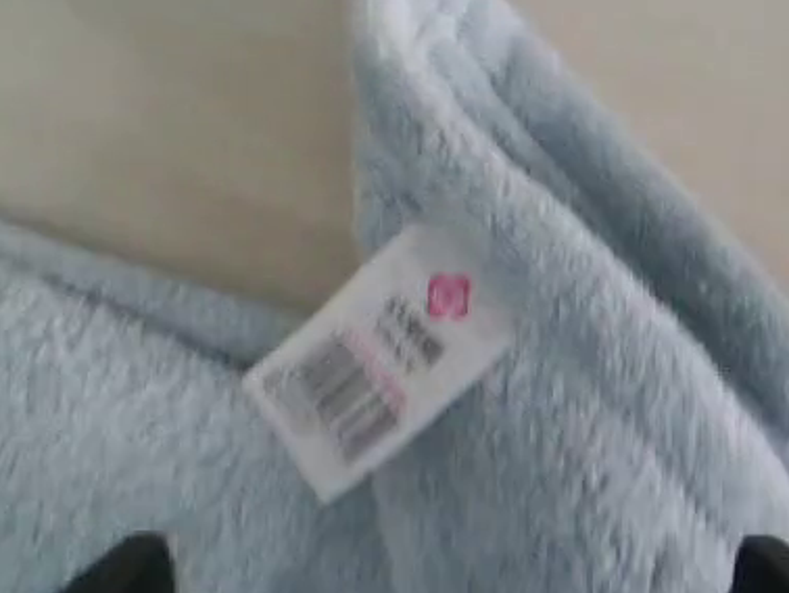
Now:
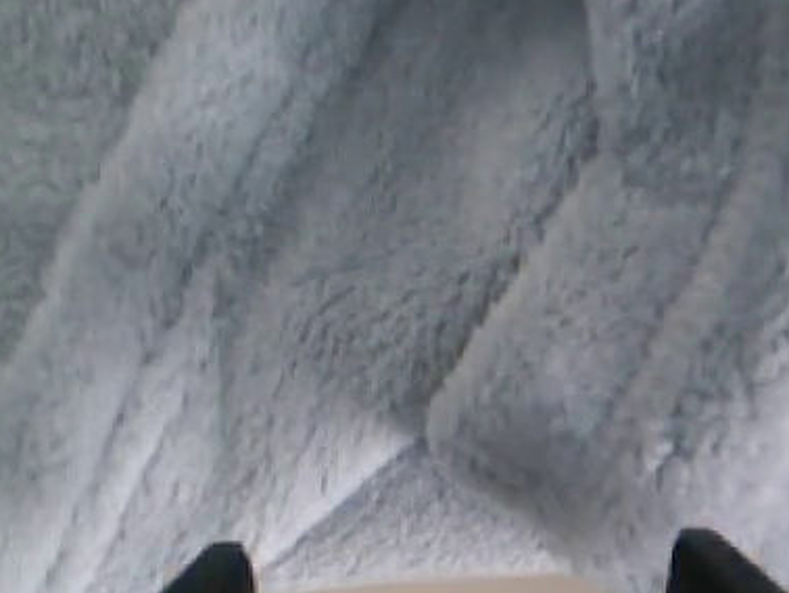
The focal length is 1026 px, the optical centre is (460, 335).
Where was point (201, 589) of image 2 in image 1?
on the gripper
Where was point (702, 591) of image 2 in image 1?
on the gripper
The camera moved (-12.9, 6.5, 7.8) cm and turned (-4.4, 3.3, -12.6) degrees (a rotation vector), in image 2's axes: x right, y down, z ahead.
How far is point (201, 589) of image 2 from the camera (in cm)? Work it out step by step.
Match in image 1: it moves with the camera, so can't triangulate
Depth ≈ 10.0 cm
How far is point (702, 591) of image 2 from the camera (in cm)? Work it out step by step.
Match in image 1: it moves with the camera, so can't triangulate
Depth ≈ 10.2 cm
